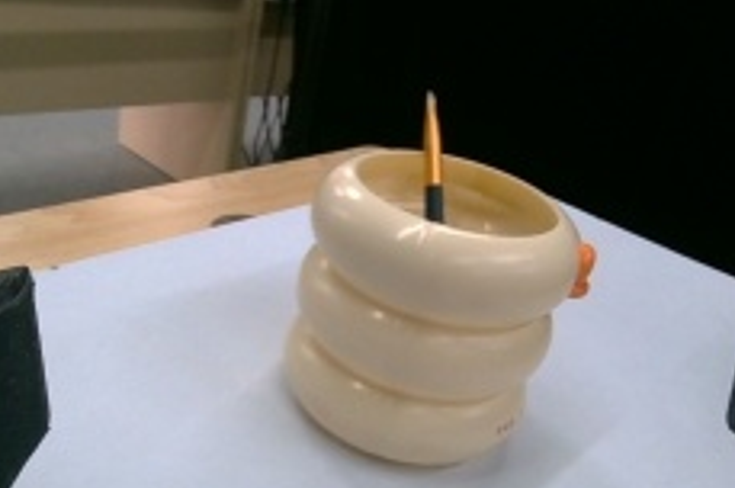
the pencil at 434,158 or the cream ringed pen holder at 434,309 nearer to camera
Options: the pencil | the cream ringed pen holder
the cream ringed pen holder

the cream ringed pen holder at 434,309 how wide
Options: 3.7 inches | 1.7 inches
3.7 inches

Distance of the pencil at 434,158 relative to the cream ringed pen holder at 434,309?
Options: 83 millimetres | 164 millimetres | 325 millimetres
83 millimetres

